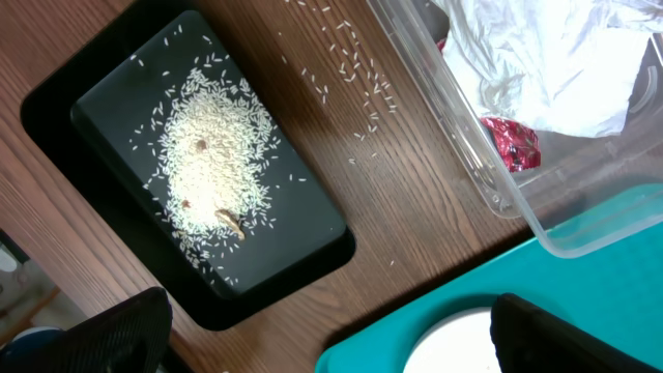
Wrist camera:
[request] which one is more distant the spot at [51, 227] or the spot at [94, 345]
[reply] spot at [51, 227]
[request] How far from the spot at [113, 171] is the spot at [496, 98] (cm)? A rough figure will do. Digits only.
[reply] 35
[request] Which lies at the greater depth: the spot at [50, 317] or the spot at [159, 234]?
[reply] spot at [50, 317]
